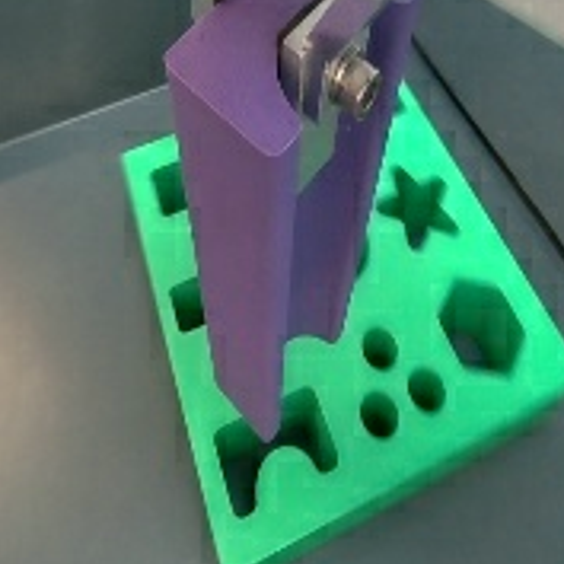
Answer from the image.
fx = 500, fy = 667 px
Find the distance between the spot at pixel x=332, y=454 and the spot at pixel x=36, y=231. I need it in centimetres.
roughly 26.4 cm

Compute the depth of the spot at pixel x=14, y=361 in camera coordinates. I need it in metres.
roughly 0.339 m

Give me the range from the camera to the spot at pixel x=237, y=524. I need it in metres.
roughly 0.264 m

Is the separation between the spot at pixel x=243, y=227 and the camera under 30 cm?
yes

